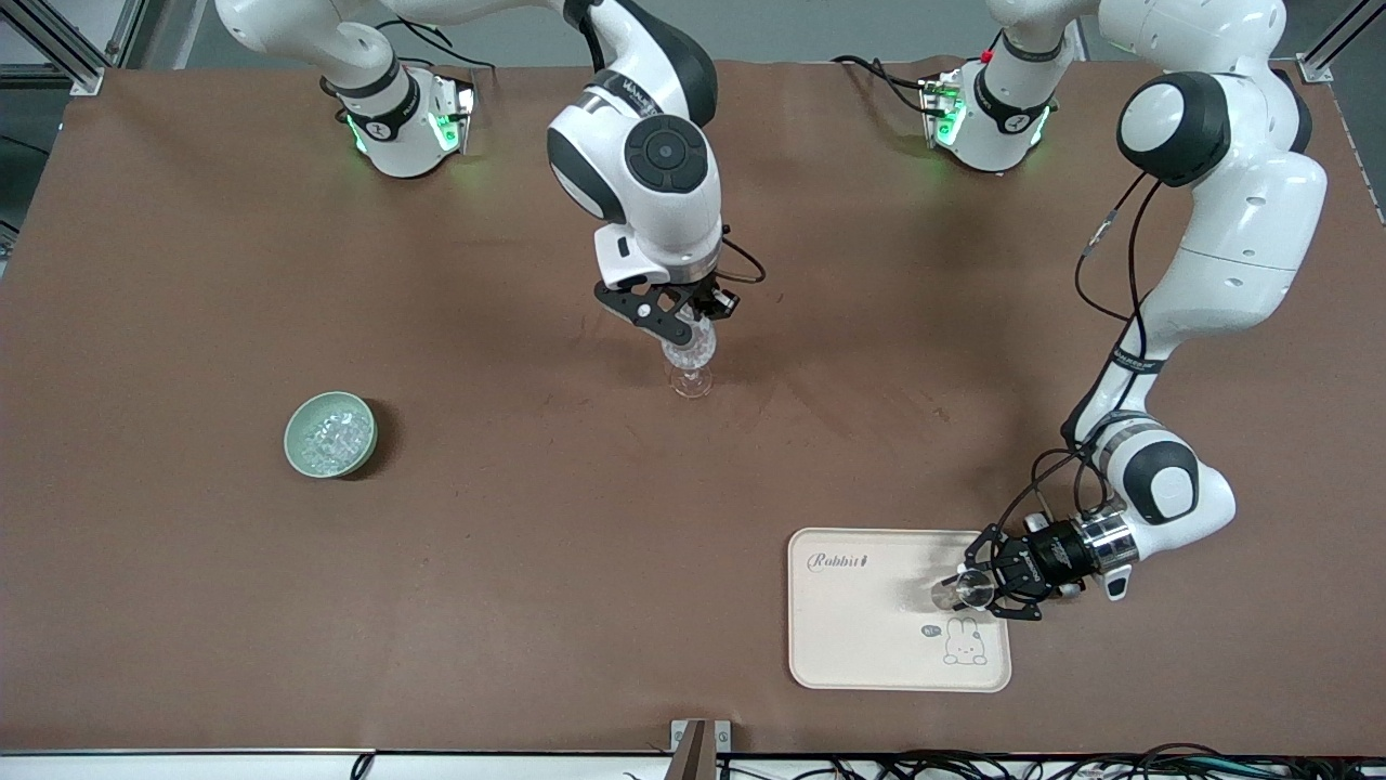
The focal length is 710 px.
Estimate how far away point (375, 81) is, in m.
1.115
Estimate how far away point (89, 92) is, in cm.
137.7
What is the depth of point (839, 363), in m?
1.150
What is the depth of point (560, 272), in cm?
122.4
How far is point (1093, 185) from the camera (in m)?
1.262
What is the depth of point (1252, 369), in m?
1.132
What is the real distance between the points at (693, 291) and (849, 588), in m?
0.513
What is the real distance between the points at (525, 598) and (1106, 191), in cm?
119.0
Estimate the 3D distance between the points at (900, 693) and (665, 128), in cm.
80.1
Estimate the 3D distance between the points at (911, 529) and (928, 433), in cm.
15.3
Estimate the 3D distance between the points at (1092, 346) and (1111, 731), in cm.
57.2
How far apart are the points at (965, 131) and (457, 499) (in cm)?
104.7
